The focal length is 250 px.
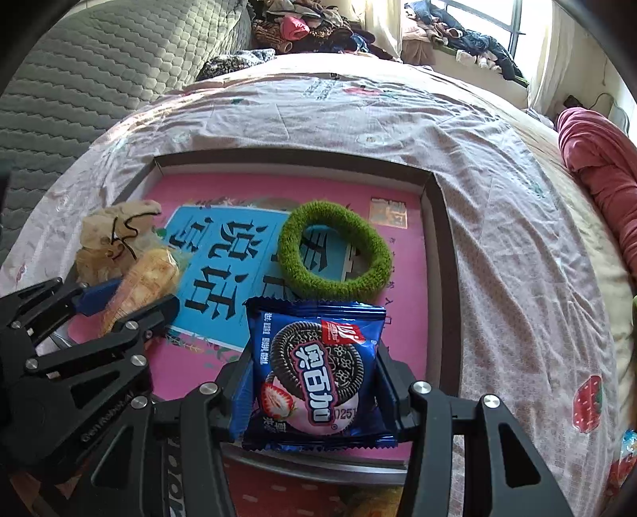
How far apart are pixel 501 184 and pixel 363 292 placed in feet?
0.846

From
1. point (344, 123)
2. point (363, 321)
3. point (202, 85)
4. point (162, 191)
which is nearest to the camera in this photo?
point (363, 321)

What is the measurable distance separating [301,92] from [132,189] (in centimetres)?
35.3

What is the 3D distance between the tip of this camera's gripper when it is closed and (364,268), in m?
0.067

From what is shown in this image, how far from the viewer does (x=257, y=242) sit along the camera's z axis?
18.2 centimetres

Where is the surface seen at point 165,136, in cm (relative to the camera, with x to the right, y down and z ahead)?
(-25.2, -23.6, 29.8)

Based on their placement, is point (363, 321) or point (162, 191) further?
point (162, 191)

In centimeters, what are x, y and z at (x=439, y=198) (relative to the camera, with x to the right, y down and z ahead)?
(9.9, -6.4, 17.2)

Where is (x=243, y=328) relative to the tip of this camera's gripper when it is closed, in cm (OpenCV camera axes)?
(-4.7, -0.5, 1.8)

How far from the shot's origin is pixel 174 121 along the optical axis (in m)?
0.333

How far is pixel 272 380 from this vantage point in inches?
3.64

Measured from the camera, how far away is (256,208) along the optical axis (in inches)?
7.92

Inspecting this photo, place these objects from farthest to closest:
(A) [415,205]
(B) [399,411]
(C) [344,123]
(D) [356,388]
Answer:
(C) [344,123] > (A) [415,205] > (D) [356,388] > (B) [399,411]

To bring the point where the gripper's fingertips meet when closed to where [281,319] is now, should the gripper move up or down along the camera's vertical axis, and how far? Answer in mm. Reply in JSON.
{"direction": "up", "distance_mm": 18}

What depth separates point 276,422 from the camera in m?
0.085

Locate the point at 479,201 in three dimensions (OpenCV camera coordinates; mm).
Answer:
(171, -80, 206)

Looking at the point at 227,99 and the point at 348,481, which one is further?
the point at 227,99

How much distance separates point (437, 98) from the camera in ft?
1.368

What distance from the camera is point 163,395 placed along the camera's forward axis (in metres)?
0.122

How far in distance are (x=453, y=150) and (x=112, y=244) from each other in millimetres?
372

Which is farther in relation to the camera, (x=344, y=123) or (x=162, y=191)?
(x=344, y=123)

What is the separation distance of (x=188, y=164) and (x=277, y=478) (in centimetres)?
29.8

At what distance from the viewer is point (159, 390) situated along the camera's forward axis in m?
0.124

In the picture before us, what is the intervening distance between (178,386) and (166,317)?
0.148 ft

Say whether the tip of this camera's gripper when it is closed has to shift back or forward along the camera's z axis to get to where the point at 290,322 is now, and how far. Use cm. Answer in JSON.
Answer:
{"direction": "back", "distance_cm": 2.3}

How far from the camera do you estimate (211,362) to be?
136 mm

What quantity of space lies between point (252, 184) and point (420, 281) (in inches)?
6.79
